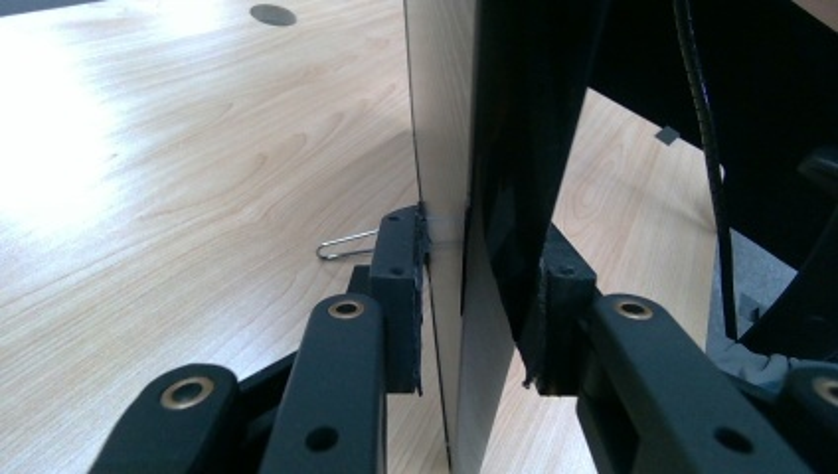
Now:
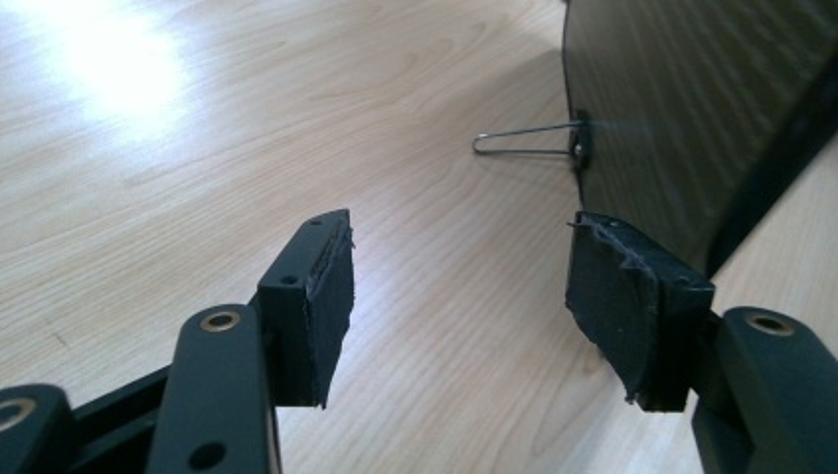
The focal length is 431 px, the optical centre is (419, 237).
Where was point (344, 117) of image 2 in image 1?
[178, 236]
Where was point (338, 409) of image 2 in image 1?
out of view
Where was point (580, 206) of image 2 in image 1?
[429, 303]
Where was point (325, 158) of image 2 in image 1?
[151, 289]
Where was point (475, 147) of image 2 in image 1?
[320, 254]
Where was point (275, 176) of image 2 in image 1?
[88, 319]
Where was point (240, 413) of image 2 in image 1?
on the gripper
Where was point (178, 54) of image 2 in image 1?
out of view
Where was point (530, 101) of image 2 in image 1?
[384, 193]
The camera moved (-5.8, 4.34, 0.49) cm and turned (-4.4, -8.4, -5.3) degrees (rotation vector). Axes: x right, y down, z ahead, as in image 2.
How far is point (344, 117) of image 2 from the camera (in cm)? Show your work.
Match in image 1: (178, 236)
Lens distortion: small
With the camera's turn undone = (178, 236) rotated by (4.4, 8.4, 5.3) degrees = (257, 186)
Shift in x = 257 − 344 = -87 px
Pixels from centre = 257 − 419 = -162 px
Depth = (focal length × move right − pixels from centre × move ahead) ÷ shift = (431 × (-5.8) − (-162) × 0.49) ÷ (-87) = (-2499.8 − (-79.38)) ÷ (-87) = -2420.42 ÷ (-87) = 27.8 cm
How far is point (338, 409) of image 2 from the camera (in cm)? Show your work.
Match in image 1: out of view, so can't triangulate
Depth by eye ≈ 17.5 cm
